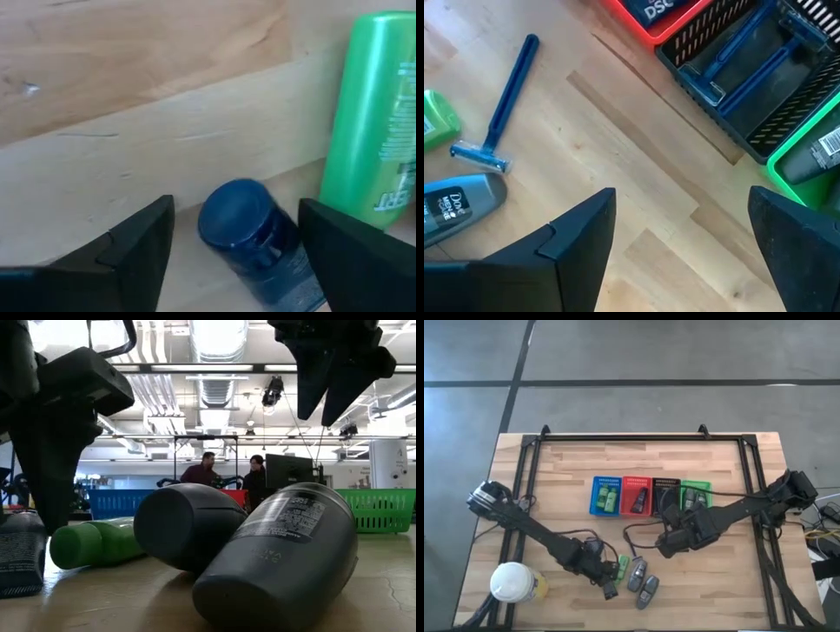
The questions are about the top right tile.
Moving forward 20 centimetres along where it's aimed, does the hand stay short of the grey bottle at column 438, row 212? No
Could you work out how far sideways the hand needs to shift to line up with the grey bottle at column 438, row 212? 16.7 centimetres left
Which way, up or down in the wrist camera picture, should the jaws move so they point straight at the grey bottle at column 438, row 212? Down
